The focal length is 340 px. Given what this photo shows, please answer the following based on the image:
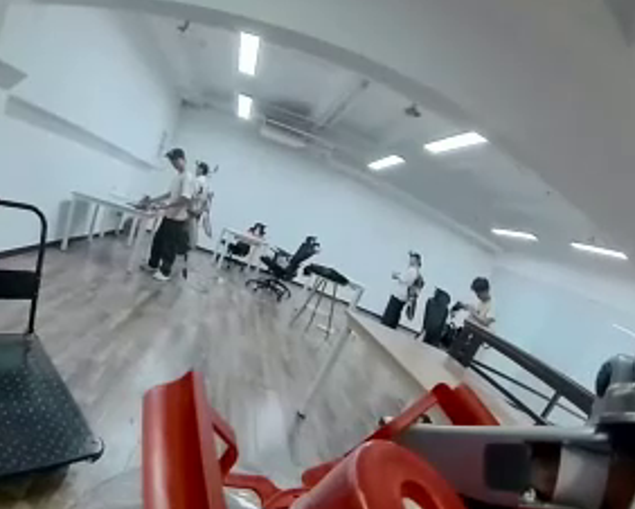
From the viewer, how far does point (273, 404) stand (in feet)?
6.655

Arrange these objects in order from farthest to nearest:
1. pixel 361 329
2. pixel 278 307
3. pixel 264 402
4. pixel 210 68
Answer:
pixel 210 68
pixel 278 307
pixel 264 402
pixel 361 329

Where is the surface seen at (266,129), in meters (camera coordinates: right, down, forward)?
(-0.861, -2.438, 6.690)

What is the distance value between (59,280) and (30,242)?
0.837 metres

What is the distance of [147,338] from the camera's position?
206.9cm

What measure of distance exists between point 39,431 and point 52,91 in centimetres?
303.6

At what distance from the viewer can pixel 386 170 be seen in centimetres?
728.2

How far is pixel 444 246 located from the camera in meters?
7.662

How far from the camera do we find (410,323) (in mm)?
7386

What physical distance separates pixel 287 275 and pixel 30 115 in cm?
402.8

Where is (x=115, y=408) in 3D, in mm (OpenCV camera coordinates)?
(-880, 696, 1233)

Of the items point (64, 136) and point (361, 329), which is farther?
point (64, 136)

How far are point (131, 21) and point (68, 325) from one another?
379.2 cm

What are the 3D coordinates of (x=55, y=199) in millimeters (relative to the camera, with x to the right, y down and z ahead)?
(-2727, -763, 2978)

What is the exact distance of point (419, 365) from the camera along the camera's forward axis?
1569 millimetres

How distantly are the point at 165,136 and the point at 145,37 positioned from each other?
2435mm

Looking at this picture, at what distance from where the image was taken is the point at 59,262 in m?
2.753

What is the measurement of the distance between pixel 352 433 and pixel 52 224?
364.6 centimetres

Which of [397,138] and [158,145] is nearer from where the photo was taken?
[158,145]

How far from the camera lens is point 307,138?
6.877 metres

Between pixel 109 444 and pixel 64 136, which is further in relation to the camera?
pixel 64 136

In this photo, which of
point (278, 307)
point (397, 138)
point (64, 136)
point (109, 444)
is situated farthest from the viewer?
point (397, 138)

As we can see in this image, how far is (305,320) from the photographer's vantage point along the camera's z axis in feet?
15.363
